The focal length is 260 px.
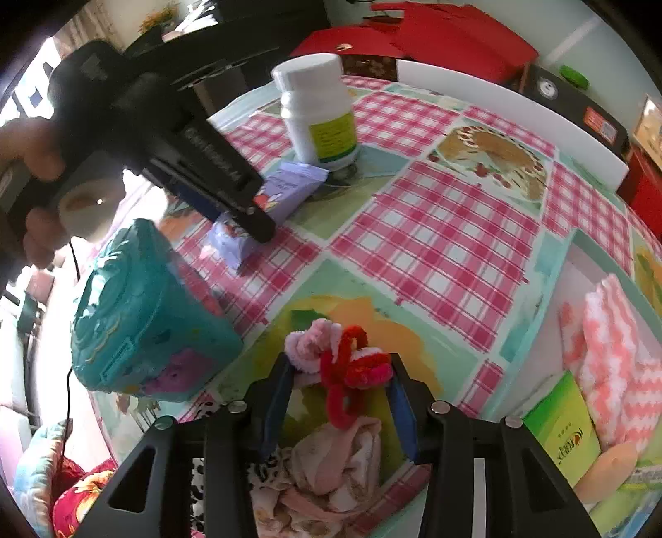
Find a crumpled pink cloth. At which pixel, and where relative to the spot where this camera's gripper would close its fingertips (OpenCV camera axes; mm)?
[331, 463], offset (-3, 39, -36)

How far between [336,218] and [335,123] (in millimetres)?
75

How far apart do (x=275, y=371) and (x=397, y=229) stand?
0.12 m

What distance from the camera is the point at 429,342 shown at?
0.431 feet

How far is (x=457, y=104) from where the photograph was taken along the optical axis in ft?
0.76

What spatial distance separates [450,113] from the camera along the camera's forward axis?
0.735ft

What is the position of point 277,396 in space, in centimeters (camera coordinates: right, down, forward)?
(-2.2, 3.8, 8.6)

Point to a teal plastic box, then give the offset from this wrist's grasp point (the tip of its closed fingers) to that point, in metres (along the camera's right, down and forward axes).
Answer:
(140, 314), offset (-0.075, -0.028, -0.054)

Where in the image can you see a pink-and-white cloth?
(616, 355)

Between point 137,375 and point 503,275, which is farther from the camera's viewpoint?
point 503,275

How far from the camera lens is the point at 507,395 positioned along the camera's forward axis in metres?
0.11

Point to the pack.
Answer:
[265,206]

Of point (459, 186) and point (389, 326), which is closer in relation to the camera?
point (389, 326)

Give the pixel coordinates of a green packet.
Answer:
(567, 431)

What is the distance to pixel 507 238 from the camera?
0.494ft

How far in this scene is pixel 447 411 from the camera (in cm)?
7.2

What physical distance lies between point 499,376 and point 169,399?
0.20 m

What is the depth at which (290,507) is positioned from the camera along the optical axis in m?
0.09

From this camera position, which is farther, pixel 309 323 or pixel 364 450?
pixel 309 323

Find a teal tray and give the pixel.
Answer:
(570, 248)

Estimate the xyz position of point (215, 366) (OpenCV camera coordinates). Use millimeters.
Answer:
(-71, 44, 135)

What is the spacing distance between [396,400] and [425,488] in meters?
0.06

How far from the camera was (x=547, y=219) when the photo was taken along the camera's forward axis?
0.15 metres
